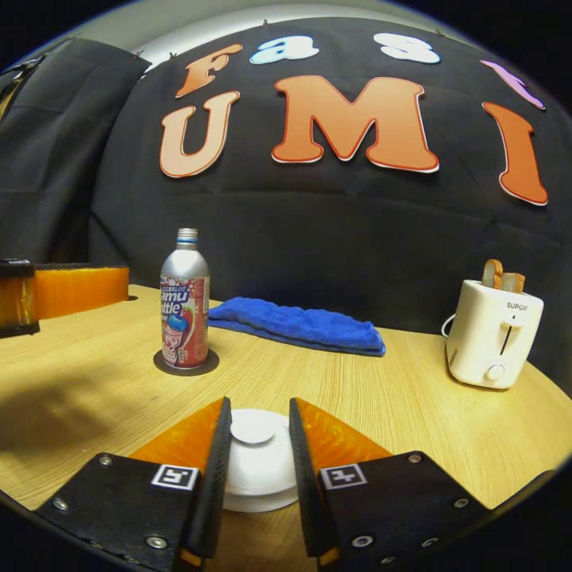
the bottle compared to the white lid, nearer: the white lid
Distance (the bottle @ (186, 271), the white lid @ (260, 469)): 9 inches
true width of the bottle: 2 inches
